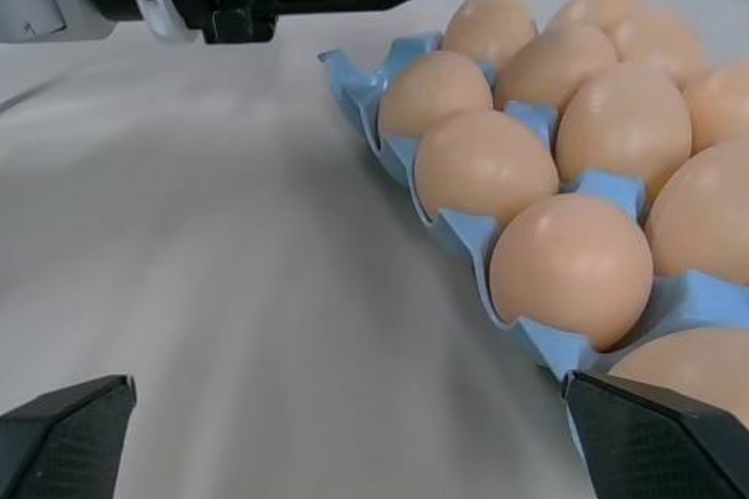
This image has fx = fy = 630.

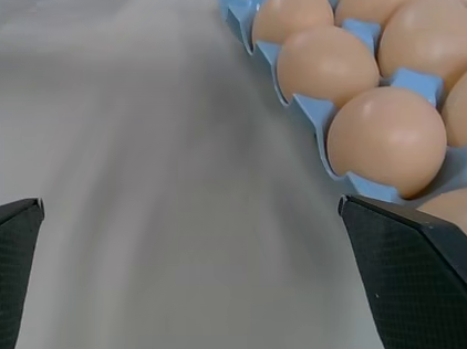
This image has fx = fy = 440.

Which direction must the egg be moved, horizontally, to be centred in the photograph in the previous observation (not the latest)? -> left
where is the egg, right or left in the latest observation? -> right
